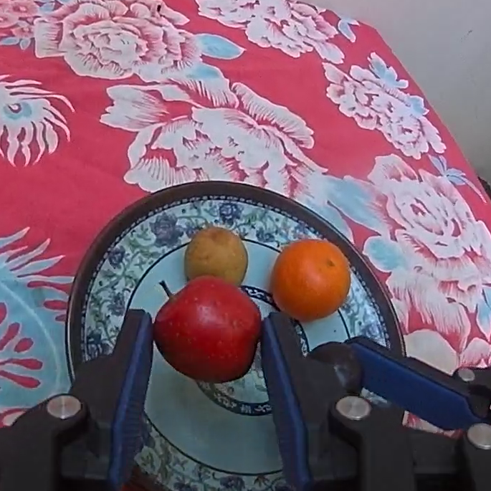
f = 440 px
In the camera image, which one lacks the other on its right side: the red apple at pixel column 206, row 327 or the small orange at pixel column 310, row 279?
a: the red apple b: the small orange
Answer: b
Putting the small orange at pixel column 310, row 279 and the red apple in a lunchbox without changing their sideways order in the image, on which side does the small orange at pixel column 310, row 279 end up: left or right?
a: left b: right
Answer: b
